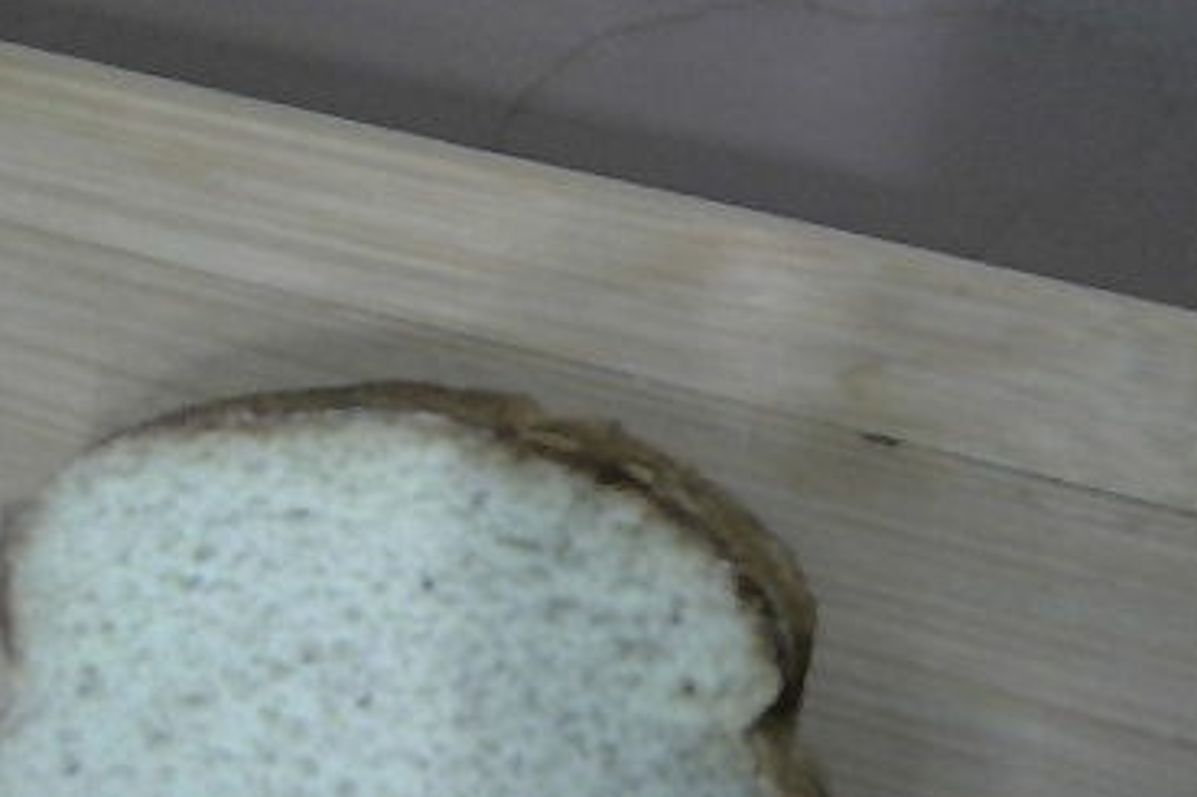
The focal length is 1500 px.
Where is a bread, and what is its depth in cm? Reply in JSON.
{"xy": [391, 743], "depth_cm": 15.6}
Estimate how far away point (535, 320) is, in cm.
16.6
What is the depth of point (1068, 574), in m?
0.15
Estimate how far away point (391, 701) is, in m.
0.16
